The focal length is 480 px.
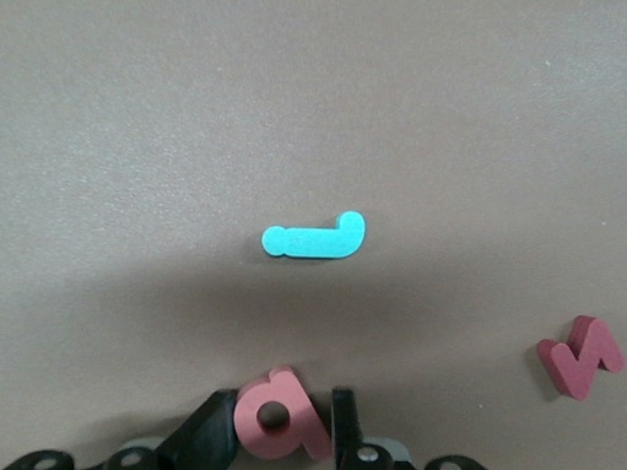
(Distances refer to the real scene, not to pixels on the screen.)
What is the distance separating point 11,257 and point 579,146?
0.197 meters

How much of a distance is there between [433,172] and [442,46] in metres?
0.045

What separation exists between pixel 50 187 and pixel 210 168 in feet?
0.160

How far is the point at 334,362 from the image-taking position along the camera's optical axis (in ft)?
0.525

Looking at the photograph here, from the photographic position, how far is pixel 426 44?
0.543 feet

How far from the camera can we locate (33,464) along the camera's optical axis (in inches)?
4.33

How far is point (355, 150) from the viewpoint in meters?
0.161

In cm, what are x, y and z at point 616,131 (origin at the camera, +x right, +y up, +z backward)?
(11.4, 3.9, -17.8)

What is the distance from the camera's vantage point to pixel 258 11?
0.156 meters

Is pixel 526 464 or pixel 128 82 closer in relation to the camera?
pixel 128 82

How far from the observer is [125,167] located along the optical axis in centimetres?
14.9

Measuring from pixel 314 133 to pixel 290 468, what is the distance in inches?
4.41

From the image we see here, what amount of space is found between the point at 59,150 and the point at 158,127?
3.1cm

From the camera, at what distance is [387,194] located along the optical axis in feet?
0.535

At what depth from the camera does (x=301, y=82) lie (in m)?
0.158

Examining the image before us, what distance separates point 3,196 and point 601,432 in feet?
0.730

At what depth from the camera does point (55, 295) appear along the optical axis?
0.475 ft

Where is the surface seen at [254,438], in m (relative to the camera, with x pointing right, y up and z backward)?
(-0.019, -0.064, -0.149)

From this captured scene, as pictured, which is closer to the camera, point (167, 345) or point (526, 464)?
point (167, 345)

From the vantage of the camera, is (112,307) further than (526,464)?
No

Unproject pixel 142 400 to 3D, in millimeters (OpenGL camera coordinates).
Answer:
(-54, -52, -149)
